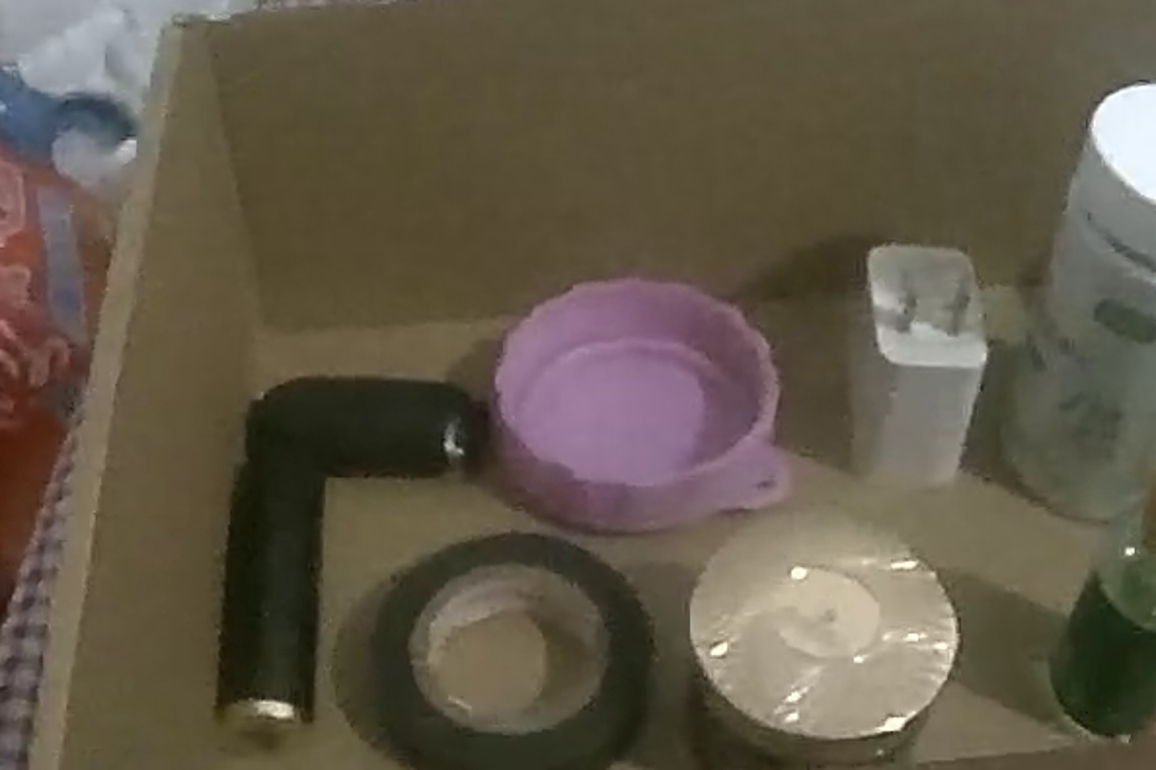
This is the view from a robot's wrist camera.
camera fixed. does the round gold-topped tin located at 821,644 move left or right to get centred horizontally? Left.
Tell me whether the green dropper bottle located at 1149,595 needs to go down or up in the image to reach the purple lid. Up.
For moving the round gold-topped tin located at 821,644 to the purple lid, state the direction in the image: up or down. Up.
Is the measured width of the purple lid below 10cm? Yes.
